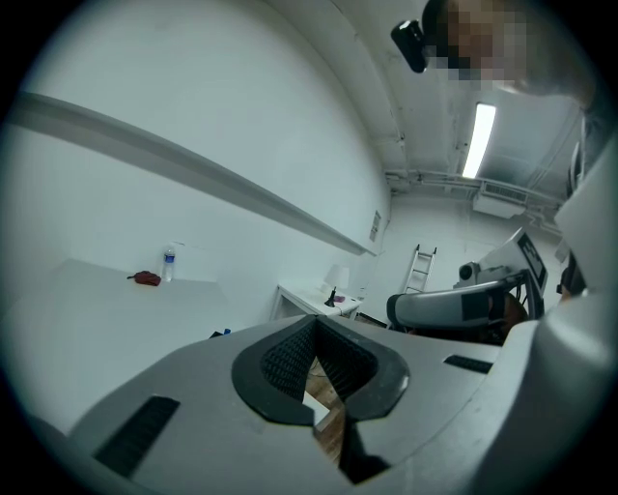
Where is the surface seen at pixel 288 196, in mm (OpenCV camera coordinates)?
(-134, -317, 890)

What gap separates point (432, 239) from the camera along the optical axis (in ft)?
7.116

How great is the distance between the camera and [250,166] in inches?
26.19

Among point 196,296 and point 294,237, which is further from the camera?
point 294,237

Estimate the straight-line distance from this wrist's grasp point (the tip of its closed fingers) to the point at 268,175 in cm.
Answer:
82.5

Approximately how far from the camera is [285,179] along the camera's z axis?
0.843 metres

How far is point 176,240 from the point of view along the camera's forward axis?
23.25 inches

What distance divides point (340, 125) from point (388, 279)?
2580mm

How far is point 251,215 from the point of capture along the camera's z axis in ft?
2.860

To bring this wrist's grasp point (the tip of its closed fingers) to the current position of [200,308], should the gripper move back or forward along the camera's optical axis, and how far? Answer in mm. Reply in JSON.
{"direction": "forward", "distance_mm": 410}

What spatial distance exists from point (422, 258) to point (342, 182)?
6.903 ft

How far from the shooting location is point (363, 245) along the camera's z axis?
1994mm

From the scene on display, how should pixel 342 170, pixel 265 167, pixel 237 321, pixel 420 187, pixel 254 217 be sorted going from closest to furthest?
pixel 237 321, pixel 265 167, pixel 254 217, pixel 342 170, pixel 420 187

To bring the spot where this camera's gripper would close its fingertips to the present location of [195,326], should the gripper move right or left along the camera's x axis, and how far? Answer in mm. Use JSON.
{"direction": "left", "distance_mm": 431}

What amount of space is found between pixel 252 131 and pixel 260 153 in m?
0.126

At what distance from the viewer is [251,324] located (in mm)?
1048

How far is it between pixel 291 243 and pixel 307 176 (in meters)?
0.527

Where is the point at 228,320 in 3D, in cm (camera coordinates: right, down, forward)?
(-34.8, 31.8, 53.9)

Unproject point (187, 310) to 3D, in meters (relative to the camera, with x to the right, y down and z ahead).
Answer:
(-0.502, 0.266, 0.469)

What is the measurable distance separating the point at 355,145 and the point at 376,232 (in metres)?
1.457

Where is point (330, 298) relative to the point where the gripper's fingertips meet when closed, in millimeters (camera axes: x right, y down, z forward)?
(152, 333, 934)

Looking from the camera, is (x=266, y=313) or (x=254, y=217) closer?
(x=254, y=217)

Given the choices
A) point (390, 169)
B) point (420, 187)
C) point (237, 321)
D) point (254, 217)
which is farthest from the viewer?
point (420, 187)

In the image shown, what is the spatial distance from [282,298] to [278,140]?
1.146 meters

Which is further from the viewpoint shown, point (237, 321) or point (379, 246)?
point (379, 246)

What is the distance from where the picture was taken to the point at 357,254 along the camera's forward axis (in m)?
2.171

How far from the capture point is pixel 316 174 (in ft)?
3.373
